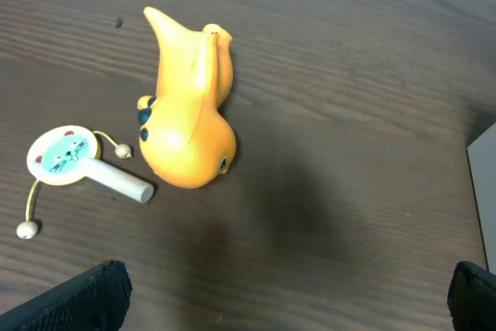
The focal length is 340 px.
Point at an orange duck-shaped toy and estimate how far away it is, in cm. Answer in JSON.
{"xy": [188, 137], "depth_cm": 22.1}
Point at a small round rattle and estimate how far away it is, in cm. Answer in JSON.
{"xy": [65, 152], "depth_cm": 26.0}
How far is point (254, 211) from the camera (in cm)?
26.7
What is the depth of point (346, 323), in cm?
23.7
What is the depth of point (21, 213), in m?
0.24
